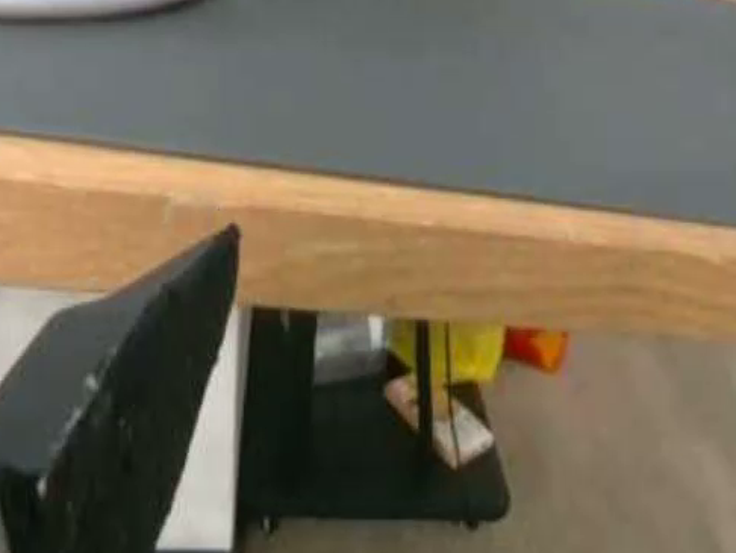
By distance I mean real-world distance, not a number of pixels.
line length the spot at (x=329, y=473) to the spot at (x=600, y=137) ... 41.1 inches
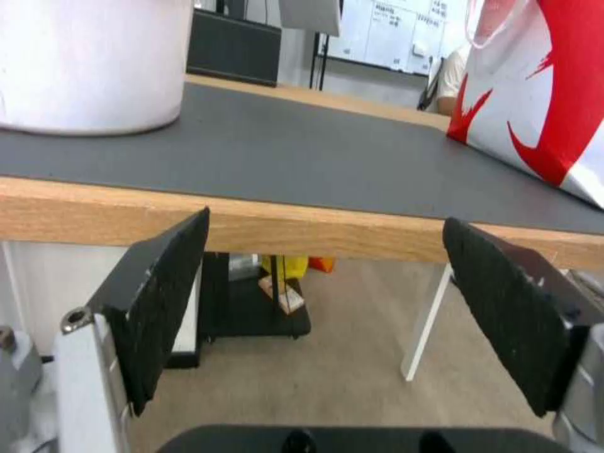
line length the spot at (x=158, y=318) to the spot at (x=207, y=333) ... 44.7 inches
